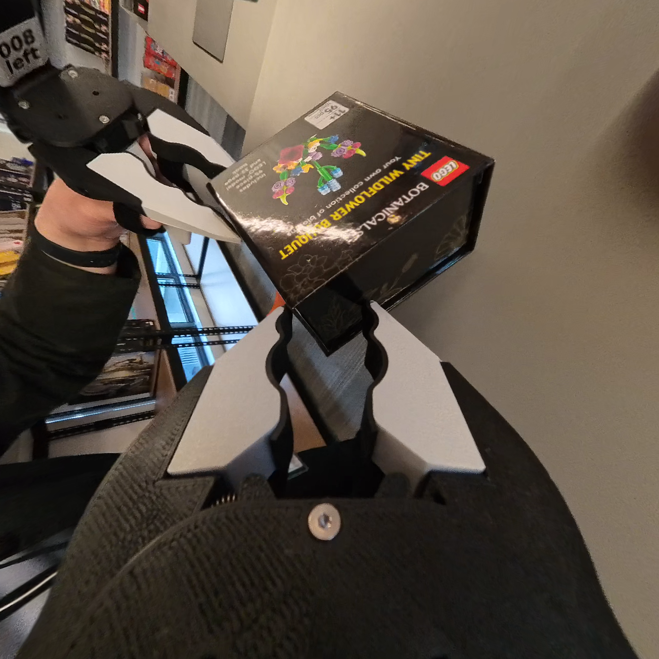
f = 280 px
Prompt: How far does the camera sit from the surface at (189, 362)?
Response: Roughly 83.5 inches from the viewpoint.

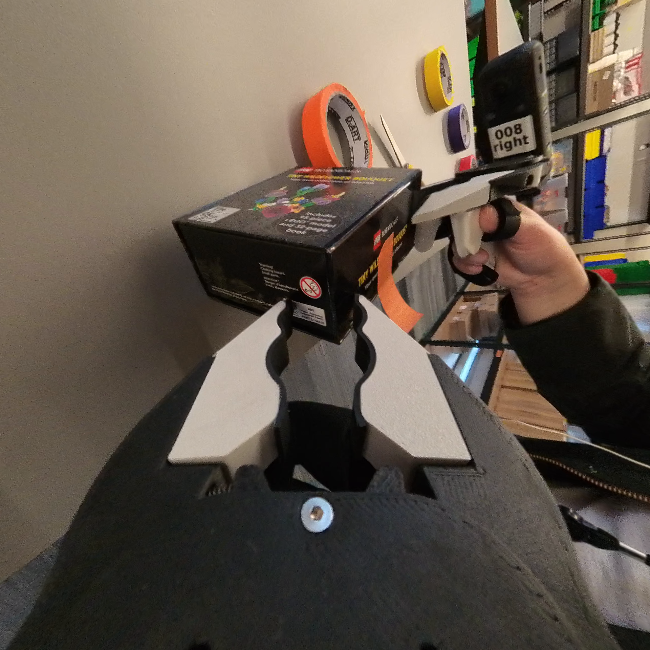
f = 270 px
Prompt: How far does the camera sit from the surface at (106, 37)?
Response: Roughly 6.1 inches from the viewpoint.

